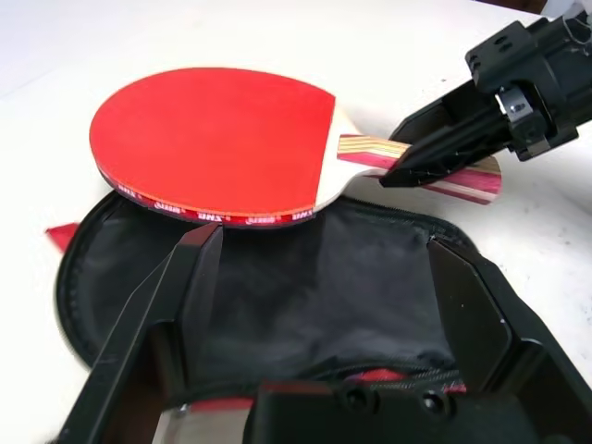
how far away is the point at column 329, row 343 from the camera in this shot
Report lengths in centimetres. Its depth is about 21.9 centimetres.
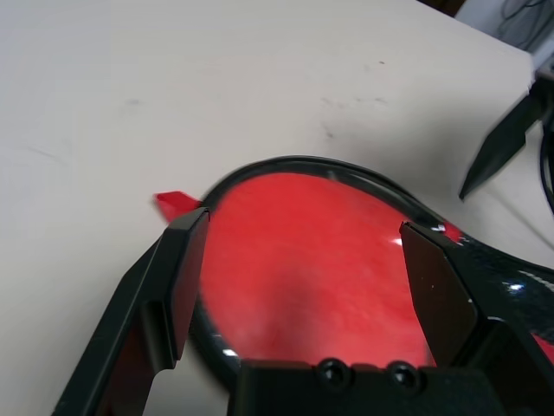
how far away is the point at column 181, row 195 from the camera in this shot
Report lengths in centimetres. Its depth is about 21.7 centimetres.
